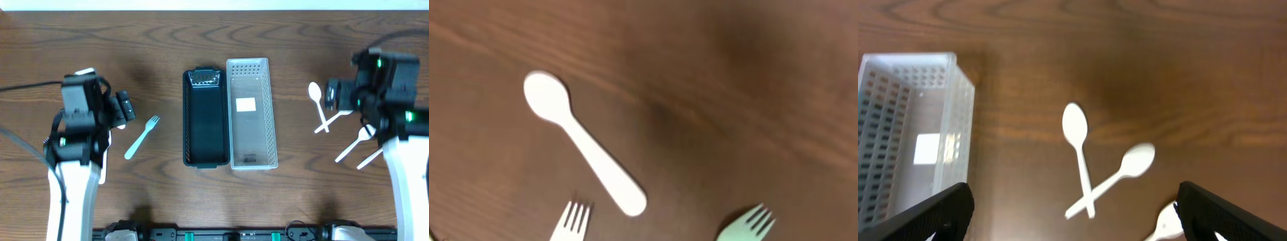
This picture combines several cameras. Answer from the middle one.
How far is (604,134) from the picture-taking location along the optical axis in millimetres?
326

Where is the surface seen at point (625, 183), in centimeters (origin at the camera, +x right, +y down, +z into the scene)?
(-1.5, 5.3, 30.9)

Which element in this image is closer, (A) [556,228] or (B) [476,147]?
(A) [556,228]

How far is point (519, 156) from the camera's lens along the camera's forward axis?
1.056ft

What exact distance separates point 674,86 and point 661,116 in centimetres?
3.2

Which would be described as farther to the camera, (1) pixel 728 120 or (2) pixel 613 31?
(2) pixel 613 31

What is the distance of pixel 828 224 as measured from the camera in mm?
301

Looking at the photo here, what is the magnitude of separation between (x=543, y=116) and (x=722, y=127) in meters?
0.158

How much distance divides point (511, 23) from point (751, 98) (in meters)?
0.237

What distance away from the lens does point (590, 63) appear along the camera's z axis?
0.345 m

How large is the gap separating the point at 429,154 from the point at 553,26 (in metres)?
0.163

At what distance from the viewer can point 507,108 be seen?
33.5 centimetres

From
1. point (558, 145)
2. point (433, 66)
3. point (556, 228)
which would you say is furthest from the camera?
point (433, 66)

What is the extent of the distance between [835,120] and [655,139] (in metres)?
0.158

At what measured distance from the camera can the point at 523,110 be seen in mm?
334

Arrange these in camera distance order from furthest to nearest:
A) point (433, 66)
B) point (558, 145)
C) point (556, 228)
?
1. point (433, 66)
2. point (558, 145)
3. point (556, 228)

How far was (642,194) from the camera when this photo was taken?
30.6 centimetres

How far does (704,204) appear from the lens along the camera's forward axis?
0.307 meters

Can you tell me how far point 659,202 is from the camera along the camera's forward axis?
30.8 centimetres

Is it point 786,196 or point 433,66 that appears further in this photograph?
point 433,66

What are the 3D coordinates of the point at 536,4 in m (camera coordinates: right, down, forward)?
(-0.104, -0.114, 0.365)

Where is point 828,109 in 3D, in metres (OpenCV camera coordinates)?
(0.163, -0.009, 0.328)

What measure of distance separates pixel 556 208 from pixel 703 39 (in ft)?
0.665
